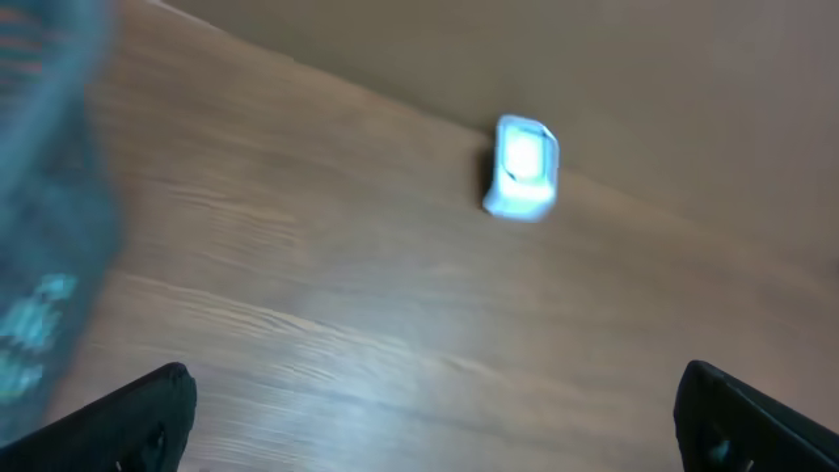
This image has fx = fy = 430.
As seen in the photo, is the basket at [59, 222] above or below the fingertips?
Above.

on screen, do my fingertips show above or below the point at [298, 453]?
Above.

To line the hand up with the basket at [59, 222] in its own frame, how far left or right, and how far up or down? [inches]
9.7 inches to the left, 1.8 inches down.

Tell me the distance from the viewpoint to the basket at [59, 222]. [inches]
11.3 inches.

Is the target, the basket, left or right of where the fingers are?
Left.

